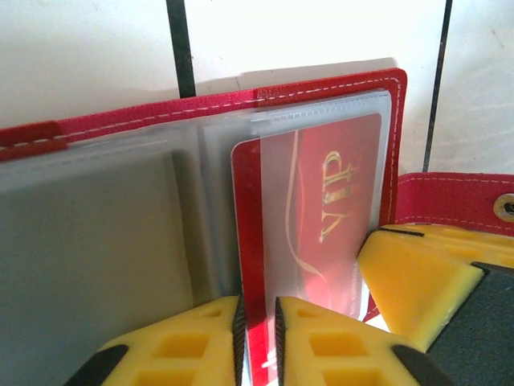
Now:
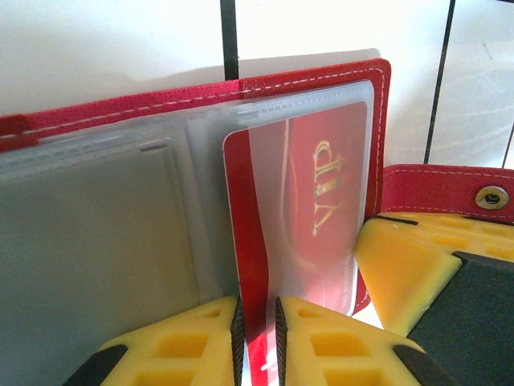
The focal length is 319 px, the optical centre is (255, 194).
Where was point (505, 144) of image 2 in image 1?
out of view
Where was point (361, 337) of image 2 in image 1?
on the gripper
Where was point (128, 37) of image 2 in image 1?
[55, 29]
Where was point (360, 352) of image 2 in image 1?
on the gripper
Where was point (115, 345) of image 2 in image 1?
on the gripper
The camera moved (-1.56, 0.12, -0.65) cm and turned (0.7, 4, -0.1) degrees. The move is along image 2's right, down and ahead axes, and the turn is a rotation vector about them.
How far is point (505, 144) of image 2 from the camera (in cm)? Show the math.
In image 1: out of view, so can't triangulate
Depth: about 19.5 cm
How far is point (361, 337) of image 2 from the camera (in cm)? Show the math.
In image 1: it moves with the camera, so can't triangulate
Depth: about 6.7 cm
